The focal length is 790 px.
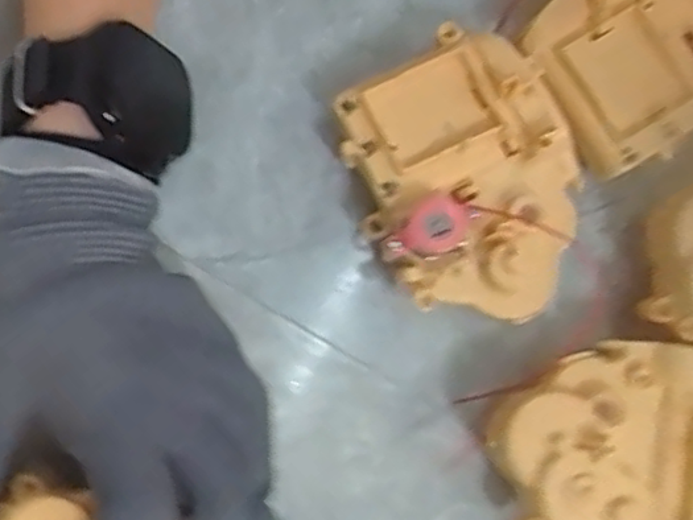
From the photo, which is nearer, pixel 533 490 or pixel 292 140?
pixel 533 490

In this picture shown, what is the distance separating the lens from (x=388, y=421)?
297 millimetres

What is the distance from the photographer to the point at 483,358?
11.89 inches

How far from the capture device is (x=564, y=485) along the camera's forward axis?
266mm

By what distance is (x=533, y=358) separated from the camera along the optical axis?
30.1 cm

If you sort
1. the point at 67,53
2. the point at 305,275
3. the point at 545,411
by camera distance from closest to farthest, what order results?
1. the point at 67,53
2. the point at 545,411
3. the point at 305,275

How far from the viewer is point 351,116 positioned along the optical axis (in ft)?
0.93

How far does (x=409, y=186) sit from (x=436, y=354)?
6.4cm

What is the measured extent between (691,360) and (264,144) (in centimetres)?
16.5

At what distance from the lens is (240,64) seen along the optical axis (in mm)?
304

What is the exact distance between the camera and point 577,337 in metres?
0.31

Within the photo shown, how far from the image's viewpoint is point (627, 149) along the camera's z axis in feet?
0.96

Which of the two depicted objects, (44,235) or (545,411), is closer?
(44,235)

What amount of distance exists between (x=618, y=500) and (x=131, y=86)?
0.20 m

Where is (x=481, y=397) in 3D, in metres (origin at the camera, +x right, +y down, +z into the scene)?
(0.047, 0.049, 0.297)

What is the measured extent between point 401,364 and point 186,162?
0.363 ft

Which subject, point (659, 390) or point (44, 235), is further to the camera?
point (659, 390)

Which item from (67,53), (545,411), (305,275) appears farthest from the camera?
(305,275)

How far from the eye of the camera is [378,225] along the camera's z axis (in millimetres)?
291

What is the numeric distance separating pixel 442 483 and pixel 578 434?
0.05 meters

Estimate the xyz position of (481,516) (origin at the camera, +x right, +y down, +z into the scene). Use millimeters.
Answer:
(47, 91, 296)

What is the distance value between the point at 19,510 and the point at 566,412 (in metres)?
0.17

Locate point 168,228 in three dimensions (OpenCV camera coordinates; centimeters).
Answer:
(-6.7, -1.2, 29.4)
